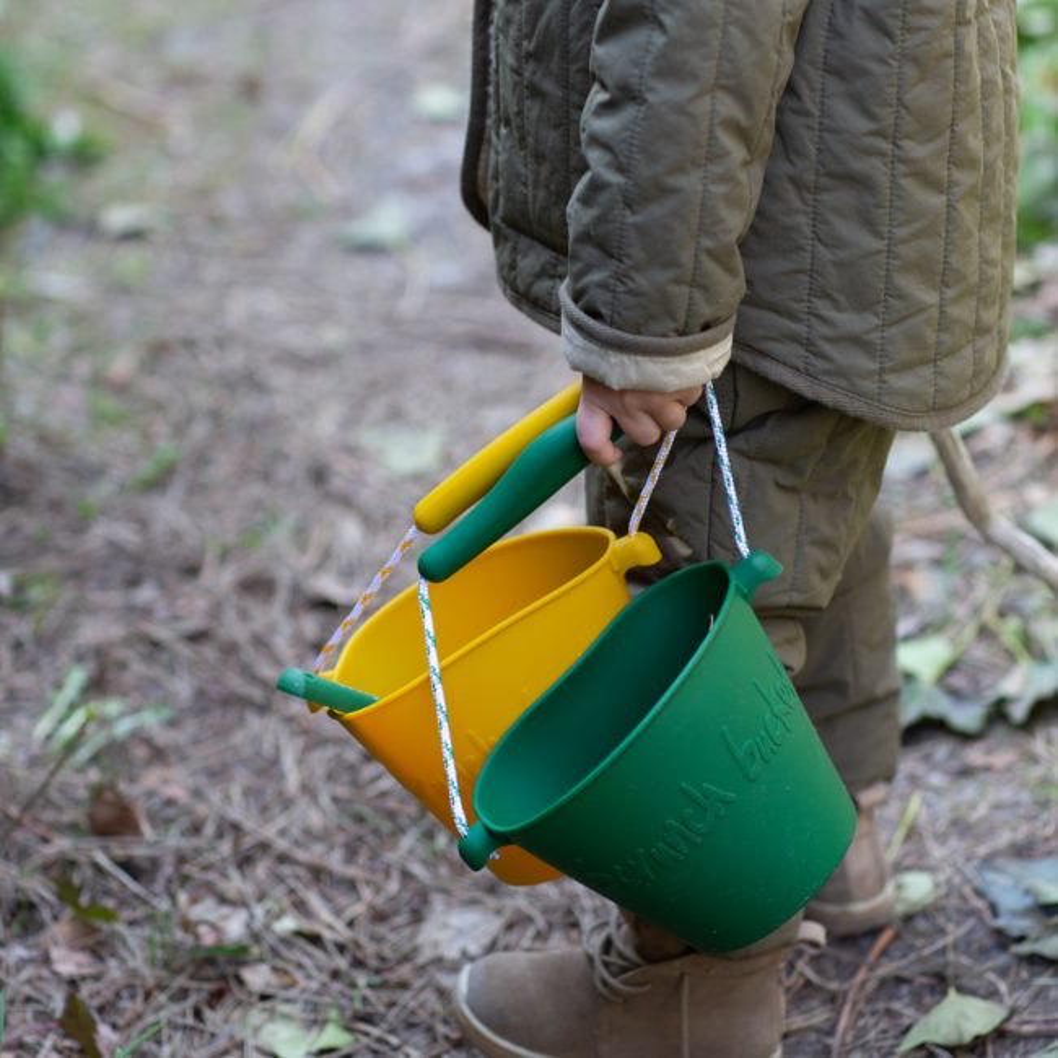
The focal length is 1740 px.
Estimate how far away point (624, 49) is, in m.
0.793
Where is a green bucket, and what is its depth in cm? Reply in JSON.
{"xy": [674, 767], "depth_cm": 79.9}
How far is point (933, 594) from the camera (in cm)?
142.7
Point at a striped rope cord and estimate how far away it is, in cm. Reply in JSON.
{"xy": [441, 710], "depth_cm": 84.2}
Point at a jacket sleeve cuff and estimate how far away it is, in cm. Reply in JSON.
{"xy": [642, 352], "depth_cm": 81.8}
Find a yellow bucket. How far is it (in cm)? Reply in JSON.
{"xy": [484, 658], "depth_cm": 86.7}
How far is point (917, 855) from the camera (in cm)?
118.9
